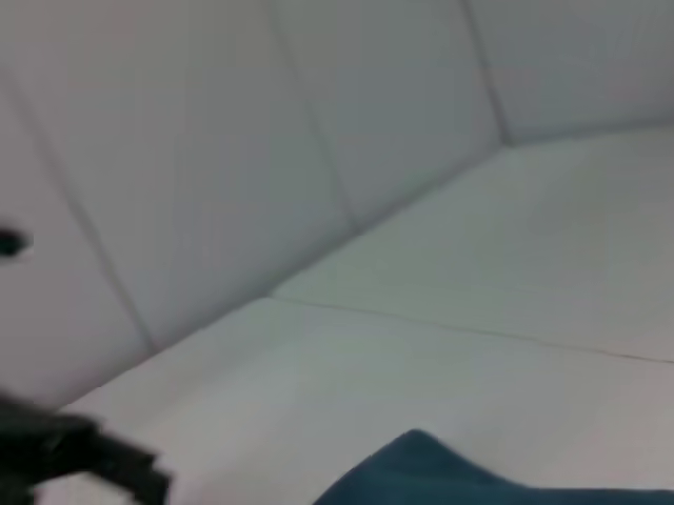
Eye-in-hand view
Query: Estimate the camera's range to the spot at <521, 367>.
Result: 49.3 cm
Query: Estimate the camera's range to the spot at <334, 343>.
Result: 66.2 cm
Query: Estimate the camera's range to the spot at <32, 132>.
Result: 77.9 cm
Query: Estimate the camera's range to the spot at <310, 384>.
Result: 59.9 cm
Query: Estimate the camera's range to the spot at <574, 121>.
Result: 107.5 cm
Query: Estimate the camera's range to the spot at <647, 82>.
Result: 95.4 cm
